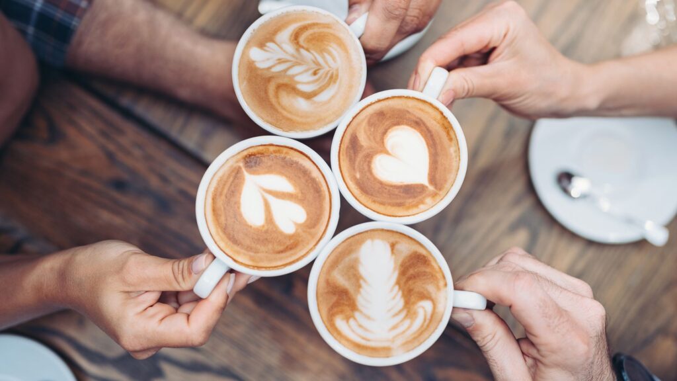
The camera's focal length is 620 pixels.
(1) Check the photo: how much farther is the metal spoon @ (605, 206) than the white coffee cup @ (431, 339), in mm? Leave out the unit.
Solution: 87
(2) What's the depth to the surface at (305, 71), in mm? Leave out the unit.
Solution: 490
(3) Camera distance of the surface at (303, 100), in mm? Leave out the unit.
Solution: 486
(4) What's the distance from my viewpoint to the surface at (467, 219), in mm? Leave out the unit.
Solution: 547
